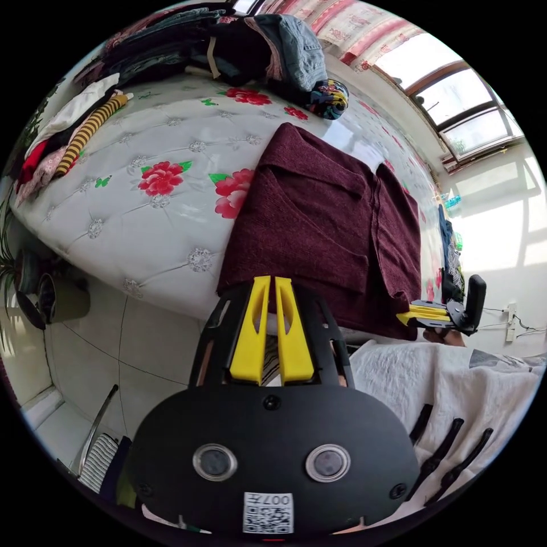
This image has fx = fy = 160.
At what distance from the camera does pixel column 380, row 225 appear?

Approximately 37.4cm.

Next: pixel column 315, row 156 or pixel column 262, row 158, which is closer to the camera?

Pixel column 262, row 158.

What is the depth value of pixel column 200, row 259?

Approximately 22.6cm.

From the camera, how far is pixel column 268, row 159?

Approximately 24.9cm.

Next, the distance between pixel column 380, row 225 and pixel column 268, row 159.

Approximately 33.8cm.

Work out how far pixel column 331, row 204 is from the camera's viewpoint.

Approximately 31.9cm.

